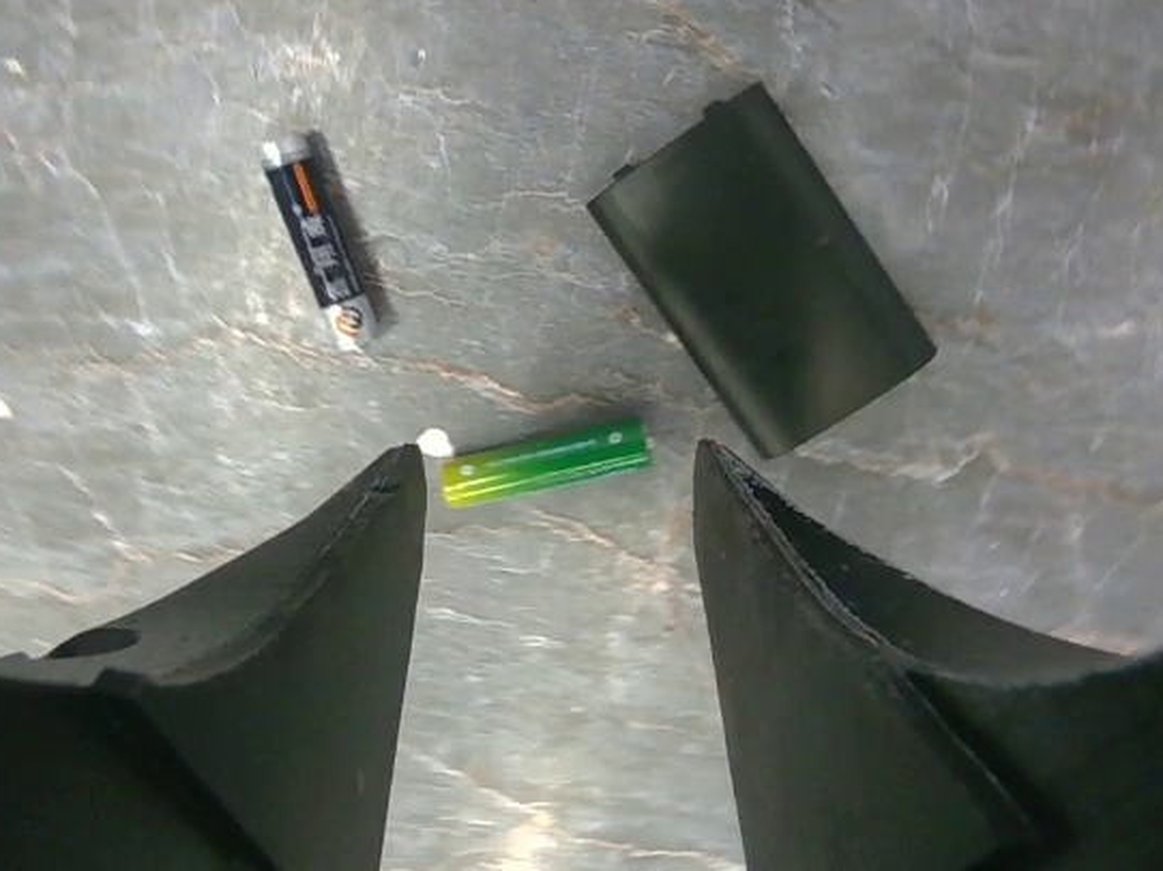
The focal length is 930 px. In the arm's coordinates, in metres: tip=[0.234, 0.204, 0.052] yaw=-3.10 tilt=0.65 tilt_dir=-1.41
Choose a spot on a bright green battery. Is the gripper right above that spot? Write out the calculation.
Bright green battery: at (505, 473)
Spot straight below the gripper: (578, 392)
Offset right in the picture ≈ -0.014 m
Offset up in the picture ≈ -0.014 m
Picture right, in the arm's axes = (cos(yaw), sin(yaw)) = (cos(-3.10), sin(-3.10)) = (-0.999, -0.042)
Picture up, in the arm's axes = (-sin(yaw), cos(yaw)) = (0.042, -0.999)
Move = offset right × picture right + offset up × picture up = -0.014 × (-0.999, -0.042) + (-0.014) × (0.042, -0.999) = (0.013, 0.015) m
New position = tip + move = (0.234, 0.204) + (0.013, 0.015) = (0.247, 0.219) m
Length of the move = √(0.013² + 0.015²) = 0.01985 m
Lined up (within 0.02 m)? 0.01985 < 0.02, so yes
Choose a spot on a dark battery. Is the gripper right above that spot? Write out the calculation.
Dark battery: at (295, 174)
Spot straight below the gripper: (578, 392)
Offset right in the picture ≈ -0.052 m
Offset up in the picture ≈ 0.045 m
Picture right, in the arm's axes = (cos(yaw), sin(yaw)) = (cos(-3.10), sin(-3.10)) = (-0.999, -0.042)
Picture up, in the arm's axes = (-sin(yaw), cos(yaw)) = (0.042, -0.999)
Move = offset right × picture right + offset up × picture up = -0.052 × (-0.999, -0.042) + 0.045 × (0.042, -0.999) = (0.054, -0.043) m
New position = tip + move = (0.234, 0.204) + (0.054, -0.043) = (0.288, 0.161) m
Length of the move = √(0.054² + (-0.043)²) = 0.069 m
Lined up (within 0.02 m)? 0.069 ≥ 0.02, so no
